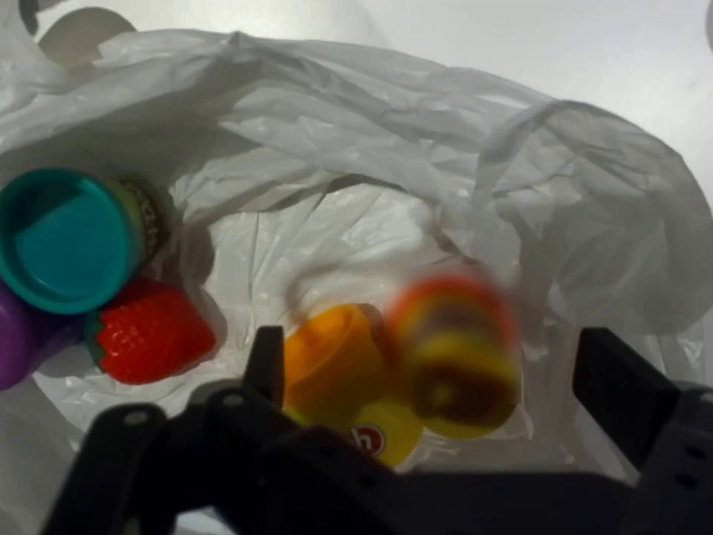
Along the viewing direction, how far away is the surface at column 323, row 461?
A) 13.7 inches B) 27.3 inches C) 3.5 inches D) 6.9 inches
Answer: C) 3.5 inches
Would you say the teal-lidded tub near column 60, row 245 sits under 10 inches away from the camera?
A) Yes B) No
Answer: A) Yes
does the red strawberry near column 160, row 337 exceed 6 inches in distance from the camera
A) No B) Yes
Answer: B) Yes
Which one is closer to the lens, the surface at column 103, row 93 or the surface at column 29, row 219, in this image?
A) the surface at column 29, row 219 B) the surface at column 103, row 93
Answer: B) the surface at column 103, row 93
